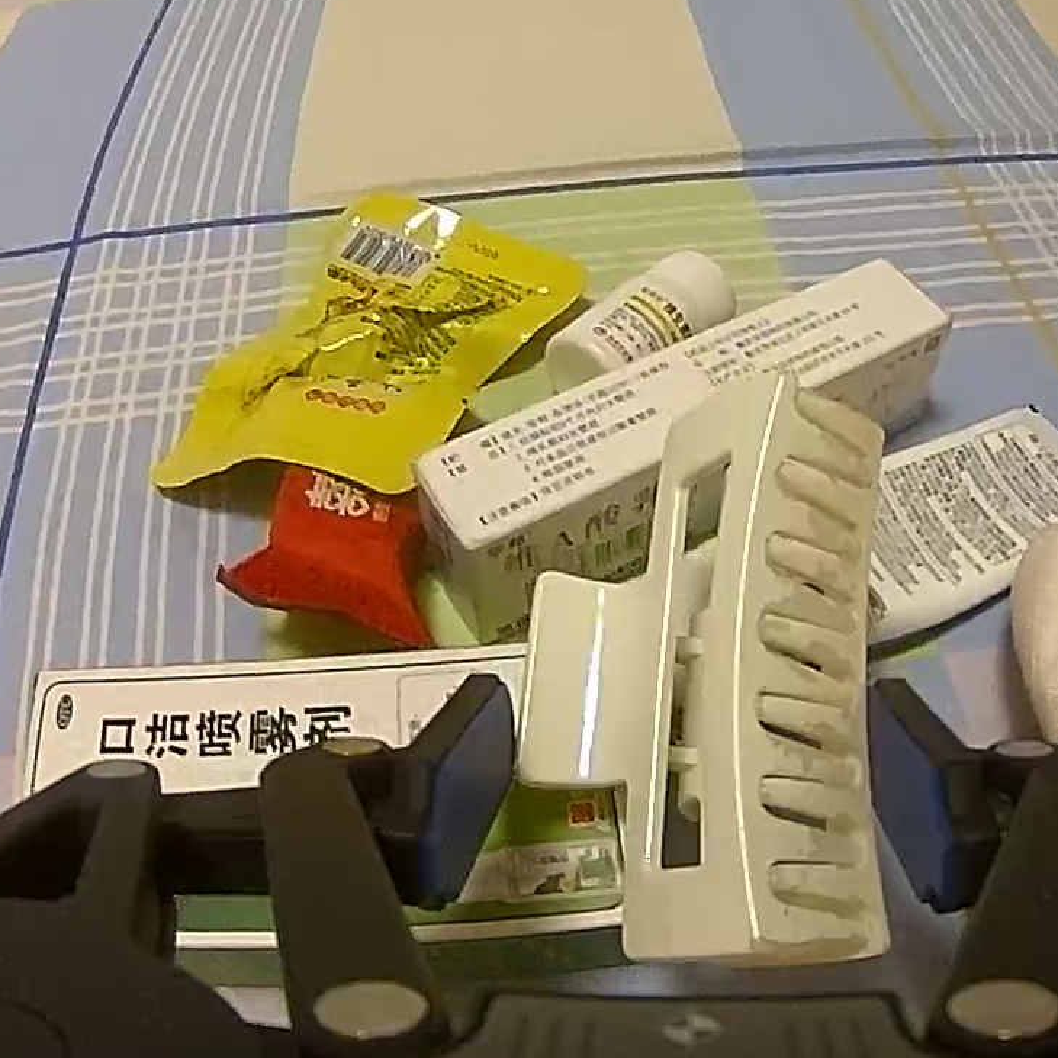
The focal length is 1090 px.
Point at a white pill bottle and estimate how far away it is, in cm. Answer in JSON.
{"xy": [642, 321], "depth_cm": 25.4}
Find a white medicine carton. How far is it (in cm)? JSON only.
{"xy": [588, 446], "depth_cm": 21.3}
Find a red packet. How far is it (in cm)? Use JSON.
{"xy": [330, 553], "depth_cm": 20.4}
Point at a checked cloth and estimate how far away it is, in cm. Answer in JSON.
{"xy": [576, 67], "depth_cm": 36.2}
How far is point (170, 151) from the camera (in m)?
0.323
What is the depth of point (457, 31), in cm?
37.5
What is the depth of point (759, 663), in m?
0.135
